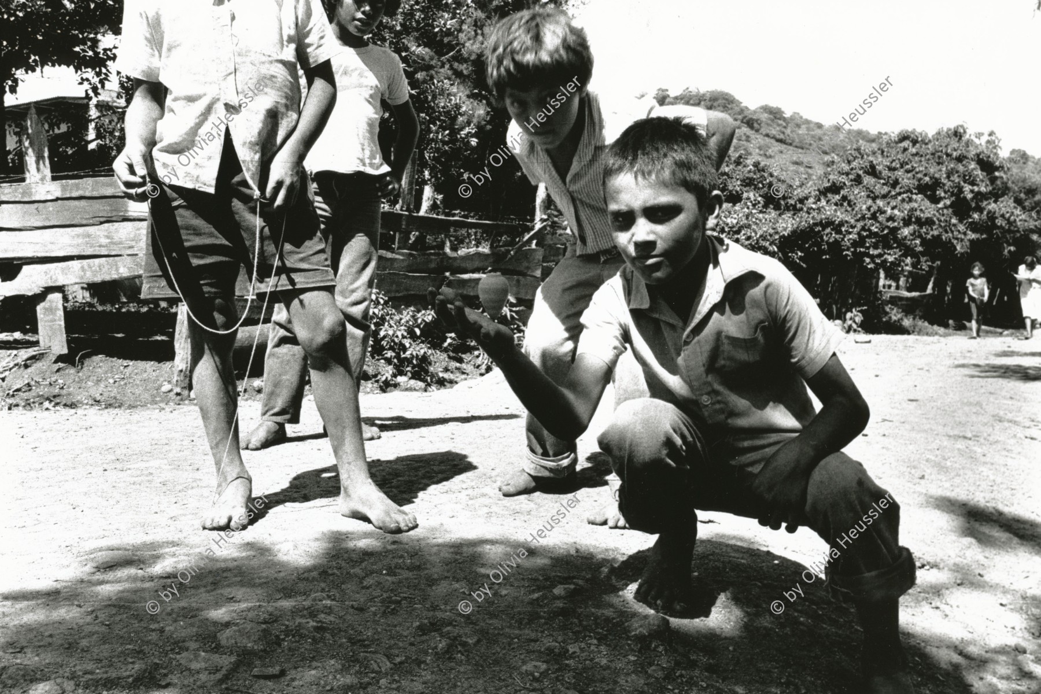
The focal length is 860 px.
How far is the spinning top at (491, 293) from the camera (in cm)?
202.0
